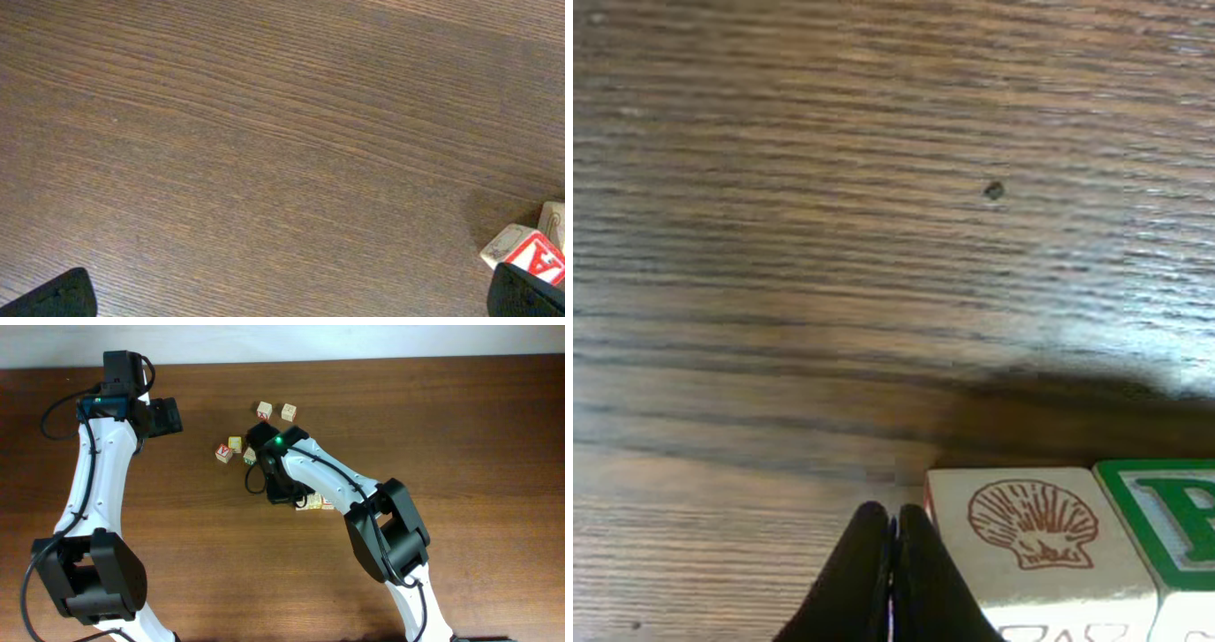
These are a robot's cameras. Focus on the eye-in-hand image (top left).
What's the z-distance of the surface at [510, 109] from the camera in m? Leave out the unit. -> 0.260
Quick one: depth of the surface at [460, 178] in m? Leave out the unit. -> 0.261
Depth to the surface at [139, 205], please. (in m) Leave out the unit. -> 0.277
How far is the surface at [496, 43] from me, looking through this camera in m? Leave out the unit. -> 0.263
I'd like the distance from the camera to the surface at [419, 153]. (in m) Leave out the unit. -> 0.264
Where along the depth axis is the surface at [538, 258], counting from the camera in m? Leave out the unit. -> 0.225
